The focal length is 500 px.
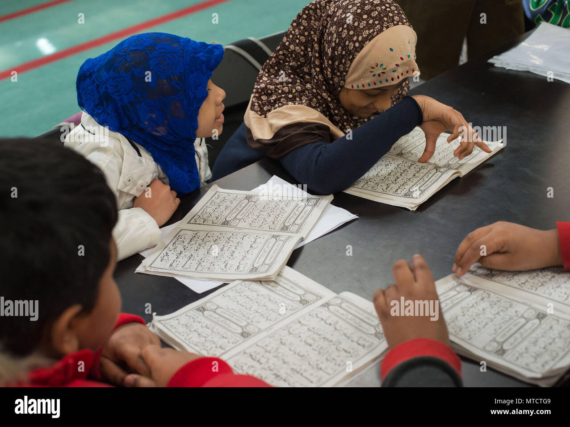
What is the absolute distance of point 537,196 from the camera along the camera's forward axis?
105 cm

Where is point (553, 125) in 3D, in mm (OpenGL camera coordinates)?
(719, 237, -1340)

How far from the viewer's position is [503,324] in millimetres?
739

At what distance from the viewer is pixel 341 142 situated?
1167 millimetres

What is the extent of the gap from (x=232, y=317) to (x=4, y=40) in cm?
481

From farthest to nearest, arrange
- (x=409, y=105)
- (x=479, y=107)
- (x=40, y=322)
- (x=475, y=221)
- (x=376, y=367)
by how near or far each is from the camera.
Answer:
(x=479, y=107) > (x=409, y=105) > (x=475, y=221) > (x=376, y=367) > (x=40, y=322)

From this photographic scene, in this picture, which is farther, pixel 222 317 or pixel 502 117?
pixel 502 117

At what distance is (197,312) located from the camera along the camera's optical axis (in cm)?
82

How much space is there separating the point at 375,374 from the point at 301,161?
1.97 ft

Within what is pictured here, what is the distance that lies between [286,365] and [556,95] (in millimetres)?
1284

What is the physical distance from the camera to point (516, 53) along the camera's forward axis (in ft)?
5.74

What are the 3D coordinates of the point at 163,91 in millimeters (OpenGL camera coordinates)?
(-275, 277, -1130)

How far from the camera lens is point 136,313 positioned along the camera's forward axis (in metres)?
0.84

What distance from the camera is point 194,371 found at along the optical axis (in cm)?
65

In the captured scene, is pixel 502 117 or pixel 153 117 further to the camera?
pixel 502 117

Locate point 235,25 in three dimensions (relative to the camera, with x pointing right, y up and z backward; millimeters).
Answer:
(-447, 1705, -4510)

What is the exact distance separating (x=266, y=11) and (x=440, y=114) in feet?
13.4

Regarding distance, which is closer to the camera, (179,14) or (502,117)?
(502,117)

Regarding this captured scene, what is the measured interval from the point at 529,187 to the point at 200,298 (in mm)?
741

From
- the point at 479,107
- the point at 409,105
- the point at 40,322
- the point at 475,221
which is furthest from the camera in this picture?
the point at 479,107

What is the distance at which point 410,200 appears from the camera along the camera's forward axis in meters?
1.07

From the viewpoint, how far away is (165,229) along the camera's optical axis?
1079 millimetres

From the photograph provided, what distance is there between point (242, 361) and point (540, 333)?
43 centimetres
